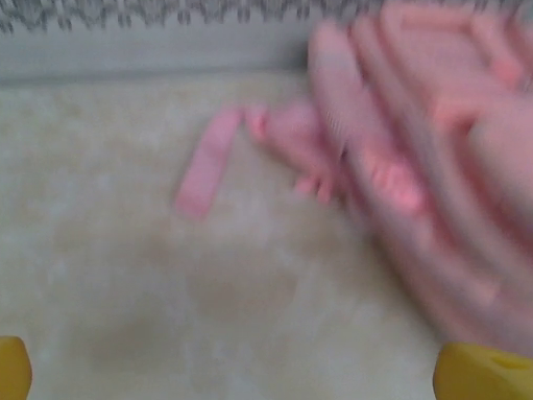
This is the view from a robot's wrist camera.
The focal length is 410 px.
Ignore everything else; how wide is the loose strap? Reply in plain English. About 0.028 m across.
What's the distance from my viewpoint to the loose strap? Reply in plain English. Its depth is about 0.335 m.
